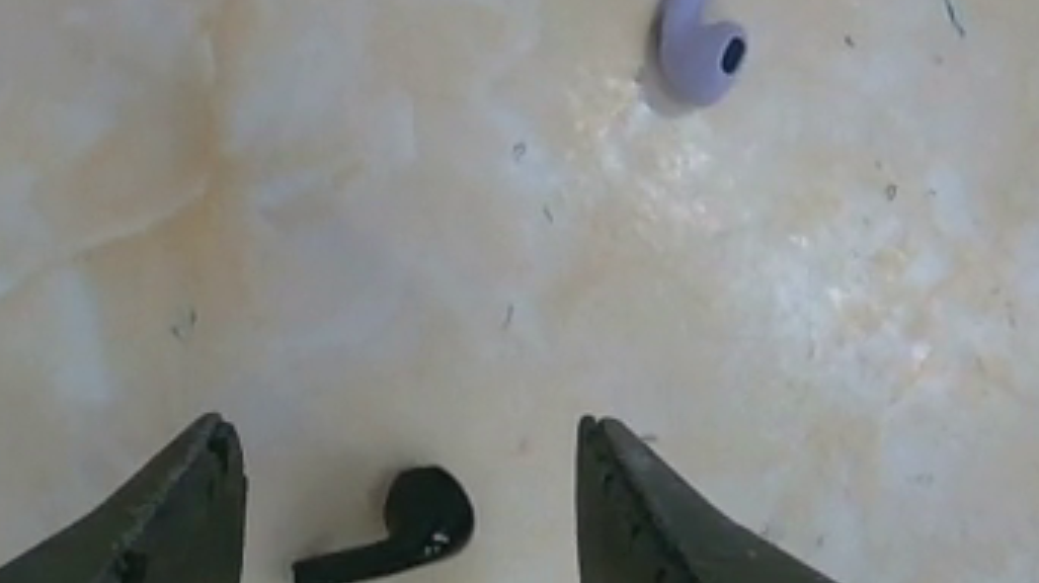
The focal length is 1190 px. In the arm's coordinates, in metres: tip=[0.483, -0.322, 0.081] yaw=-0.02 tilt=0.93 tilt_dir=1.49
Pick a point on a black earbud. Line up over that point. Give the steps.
Black earbud: pixel (426, 508)
Spot straight below the gripper: (389, 427)
Gap right in the image: about 0.006 m
Gap up in the image: about -0.014 m
Image right, in the arm's axes = (cos(yaw), sin(yaw)) = (cos(-0.02), sin(-0.02)) = (1.000, -0.020)
Image up, in the arm's axes = (-sin(yaw), cos(yaw)) = (0.020, 1.000)
Move = gap right * image right + gap up * image up = 0.006 * (1.000, -0.020) + (-0.014) * (0.020, 1.000) = (0.006, -0.014) m
Goal = tip + move = (0.483, -0.322) + (0.006, -0.014) = (0.489, -0.336) m
Distance to move = sqrt(0.006^2 + (-0.014)^2) = 0.015 m
Lined up before moving (within 0.02 m)? 0.015 < 0.02, so yes
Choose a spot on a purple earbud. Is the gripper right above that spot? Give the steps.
Purple earbud: pixel (703, 56)
Spot straight below the gripper: (389, 427)
Gap right in the image: about 0.053 m
Gap up in the image: about 0.063 m
Image right, in the arm's axes = (cos(yaw), sin(yaw)) = (cos(-0.02), sin(-0.02)) = (1.000, -0.020)
Image up, in the arm's axes = (-sin(yaw), cos(yaw)) = (0.020, 1.000)
Move = gap right * image right + gap up * image up = 0.053 * (1.000, -0.020) + 0.063 * (0.020, 1.000) = (0.054, 0.062) m
Goal = tip + move = (0.483, -0.322) + (0.054, 0.062) = (0.537, -0.260) m
Distance to move = sqrt(0.054^2 + 0.062^2) = 0.082 m
Lined up (within 0.02 m)? 0.082 >= 0.02, so no
